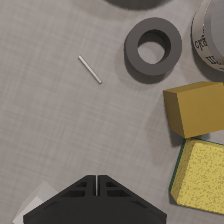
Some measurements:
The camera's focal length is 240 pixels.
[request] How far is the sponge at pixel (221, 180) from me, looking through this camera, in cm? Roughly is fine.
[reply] 24 centimeters.
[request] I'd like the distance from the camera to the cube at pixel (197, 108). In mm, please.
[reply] 217 millimeters from the camera.
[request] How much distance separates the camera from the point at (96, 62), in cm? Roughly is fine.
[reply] Looks like 25 centimeters.
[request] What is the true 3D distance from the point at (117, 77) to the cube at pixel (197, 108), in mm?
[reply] They're about 83 millimeters apart.
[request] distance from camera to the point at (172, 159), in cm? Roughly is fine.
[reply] About 27 centimeters from the camera.
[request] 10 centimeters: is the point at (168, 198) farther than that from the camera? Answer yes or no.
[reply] Yes
